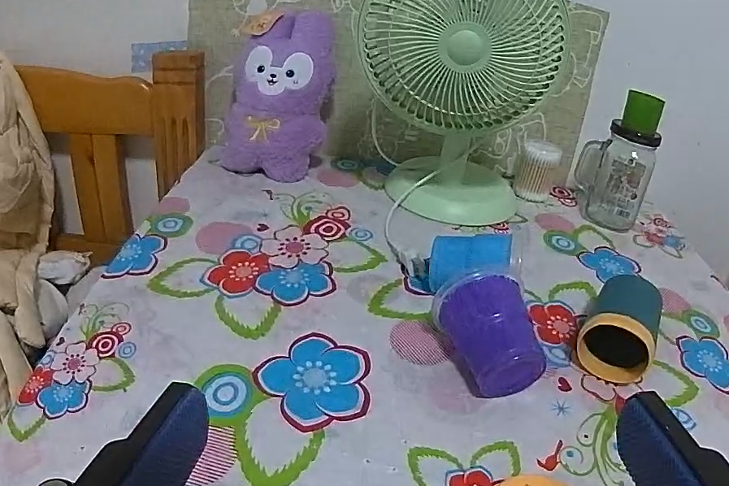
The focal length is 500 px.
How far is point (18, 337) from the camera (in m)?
0.44
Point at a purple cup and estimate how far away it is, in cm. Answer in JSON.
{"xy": [491, 338], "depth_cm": 34.6}
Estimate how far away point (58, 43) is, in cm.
60.0
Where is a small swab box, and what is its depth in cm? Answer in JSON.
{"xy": [538, 170], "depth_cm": 67.4}
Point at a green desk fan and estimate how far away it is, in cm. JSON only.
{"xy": [465, 68], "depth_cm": 46.9}
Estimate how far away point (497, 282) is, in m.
0.38
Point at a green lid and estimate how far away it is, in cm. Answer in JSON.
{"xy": [643, 112], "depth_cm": 58.4}
